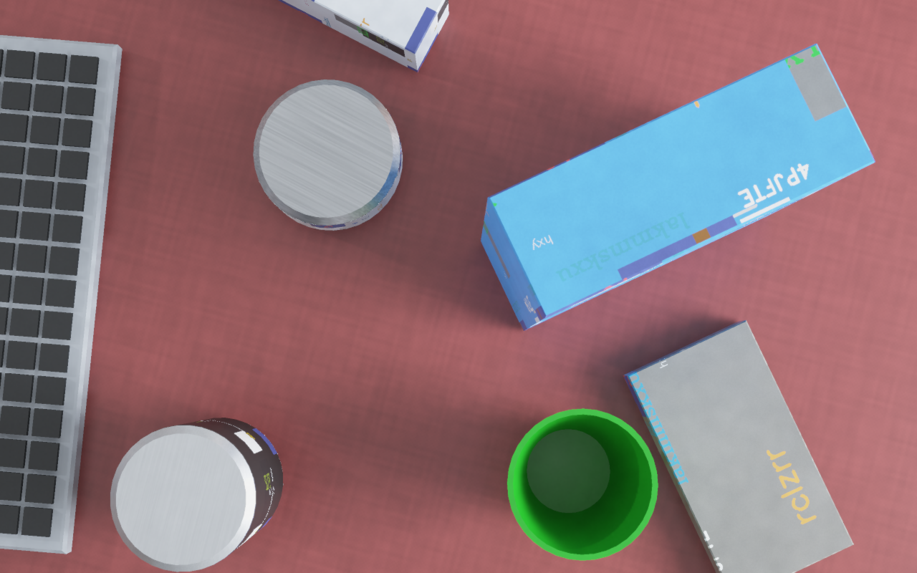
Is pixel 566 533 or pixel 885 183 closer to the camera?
pixel 566 533

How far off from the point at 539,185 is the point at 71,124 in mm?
325

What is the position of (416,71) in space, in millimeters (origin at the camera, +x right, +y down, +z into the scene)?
(-25, -129, 767)

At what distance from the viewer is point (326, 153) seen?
730 mm

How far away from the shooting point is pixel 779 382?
2.480ft

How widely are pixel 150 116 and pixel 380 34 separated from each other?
15.3cm

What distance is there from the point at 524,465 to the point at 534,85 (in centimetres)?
22.7

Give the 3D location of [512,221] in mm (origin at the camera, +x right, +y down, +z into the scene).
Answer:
(24, -29, 566)

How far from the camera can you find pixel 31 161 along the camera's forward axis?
0.748m

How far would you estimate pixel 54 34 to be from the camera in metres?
0.770

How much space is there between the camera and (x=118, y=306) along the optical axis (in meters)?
0.759

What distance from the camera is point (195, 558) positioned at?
64.1cm

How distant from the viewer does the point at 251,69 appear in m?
0.769

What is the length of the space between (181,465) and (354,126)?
218 millimetres

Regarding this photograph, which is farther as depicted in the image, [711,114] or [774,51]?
[774,51]

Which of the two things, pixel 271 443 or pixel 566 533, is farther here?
pixel 271 443

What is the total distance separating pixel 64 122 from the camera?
75.0 centimetres
